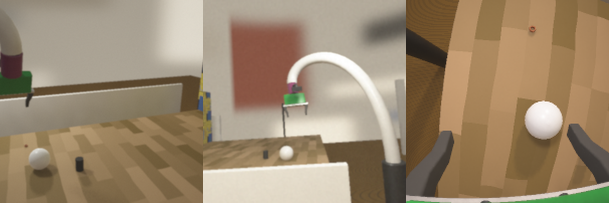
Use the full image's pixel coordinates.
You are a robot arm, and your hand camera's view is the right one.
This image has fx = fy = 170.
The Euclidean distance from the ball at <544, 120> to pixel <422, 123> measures 40.5 inches.
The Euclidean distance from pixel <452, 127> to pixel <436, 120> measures 31.8 inches.
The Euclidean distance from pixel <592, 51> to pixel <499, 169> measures 13.5 inches.
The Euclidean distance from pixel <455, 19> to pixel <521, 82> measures 7.9 inches.
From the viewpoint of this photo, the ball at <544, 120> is 11.1 inches away.
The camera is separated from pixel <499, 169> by 14.2 inches.
